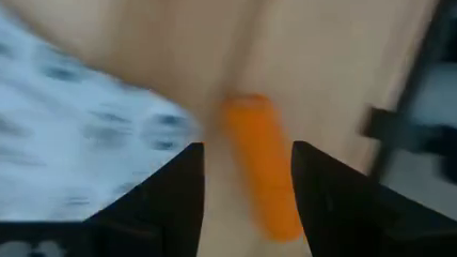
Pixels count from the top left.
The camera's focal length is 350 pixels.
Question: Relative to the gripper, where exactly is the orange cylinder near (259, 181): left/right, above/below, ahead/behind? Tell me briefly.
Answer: Move 1.7 cm to the right, 8.1 cm down and 10.9 cm forward.

